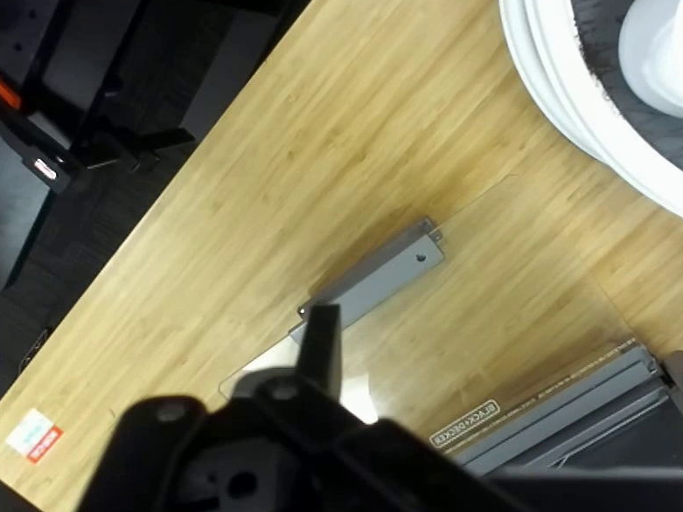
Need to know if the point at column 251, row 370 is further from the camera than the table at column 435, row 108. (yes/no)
Yes
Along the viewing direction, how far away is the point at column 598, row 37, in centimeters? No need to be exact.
28 centimeters from the camera.
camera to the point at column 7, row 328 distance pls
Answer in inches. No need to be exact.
It's about 60 inches away.
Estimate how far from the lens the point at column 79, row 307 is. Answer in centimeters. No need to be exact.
Depth: 58 centimeters.
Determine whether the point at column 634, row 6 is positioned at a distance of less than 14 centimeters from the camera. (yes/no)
No
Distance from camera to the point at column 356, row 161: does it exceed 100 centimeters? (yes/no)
No
